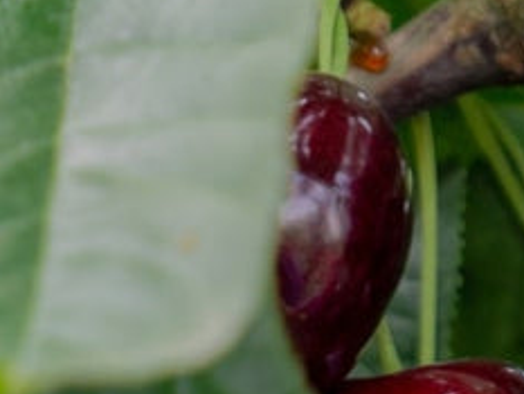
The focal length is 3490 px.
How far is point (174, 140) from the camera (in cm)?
22.1
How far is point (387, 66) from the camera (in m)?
0.294
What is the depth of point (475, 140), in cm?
31.7
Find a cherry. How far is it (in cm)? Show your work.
Location: (340, 226)
Edges: (331, 388), (347, 82)
Apparent span = sqrt((347 - 331)^2 + (388 - 82)^2) = 306 px
True span ≈ 2.3 cm
Distance from the camera = focal length * true span / apparent span = 3490 * 2.3 / 306 = 26.2 cm
